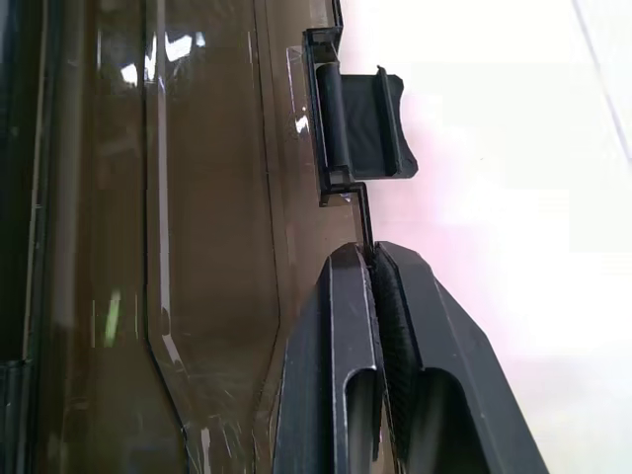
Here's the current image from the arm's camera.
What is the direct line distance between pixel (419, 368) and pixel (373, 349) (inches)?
roughly 0.3 inches
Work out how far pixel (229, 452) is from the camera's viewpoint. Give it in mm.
roughly 98 millimeters
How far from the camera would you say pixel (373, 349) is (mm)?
roughly 62 millimeters
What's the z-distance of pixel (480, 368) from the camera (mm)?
roughly 61 millimeters
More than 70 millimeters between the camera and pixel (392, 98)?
yep
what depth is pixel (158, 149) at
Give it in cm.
roughly 11.9 centimeters
